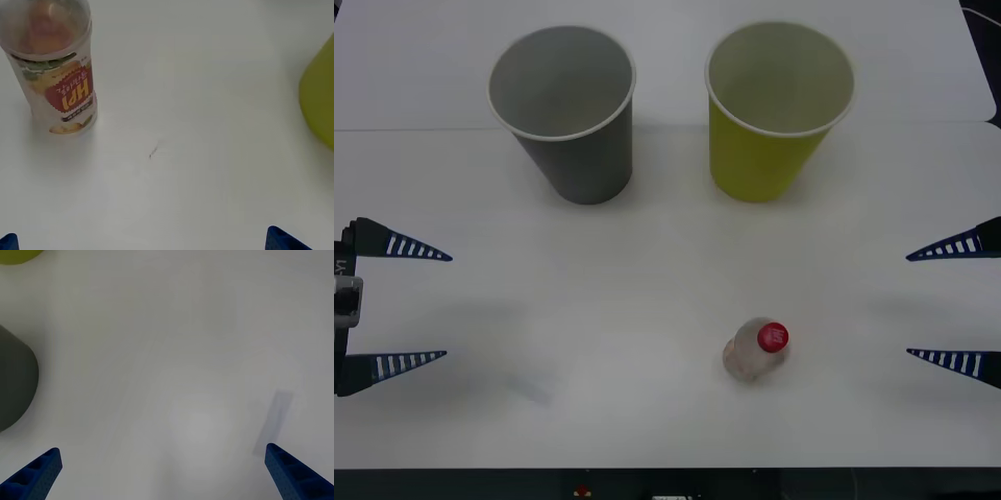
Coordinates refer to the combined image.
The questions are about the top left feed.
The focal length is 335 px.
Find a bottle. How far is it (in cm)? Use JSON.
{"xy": [45, 33], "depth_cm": 20.7}
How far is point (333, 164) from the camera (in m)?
0.375
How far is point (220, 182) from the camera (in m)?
0.350
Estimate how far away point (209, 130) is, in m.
0.370
